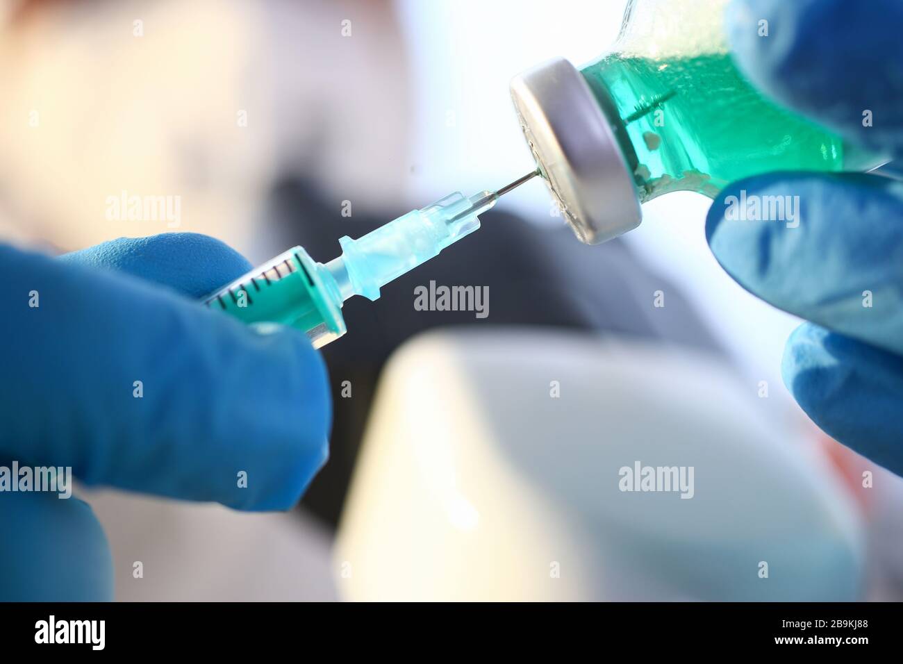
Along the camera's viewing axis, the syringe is 11cm out.
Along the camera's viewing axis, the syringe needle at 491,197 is 11cm out.
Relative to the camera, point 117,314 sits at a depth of 9cm.
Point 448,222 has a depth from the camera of 11cm.
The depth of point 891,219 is 10cm.
